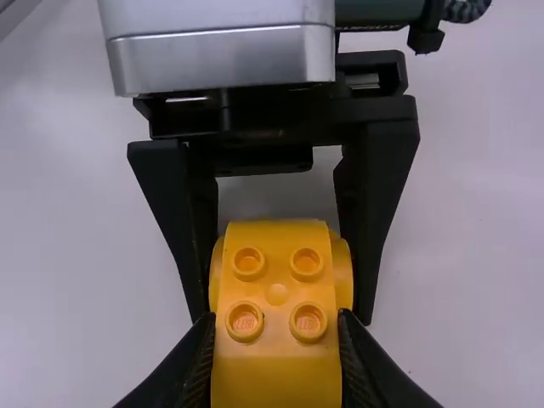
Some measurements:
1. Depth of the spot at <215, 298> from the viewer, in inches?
About 3.9 in
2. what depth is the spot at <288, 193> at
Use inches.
About 7.4 in
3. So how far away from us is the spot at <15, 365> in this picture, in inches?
About 5.5 in
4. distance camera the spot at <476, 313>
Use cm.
About 14.4 cm
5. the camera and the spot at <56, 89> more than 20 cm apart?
Yes
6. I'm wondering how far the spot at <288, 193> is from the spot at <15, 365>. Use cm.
About 14.8 cm
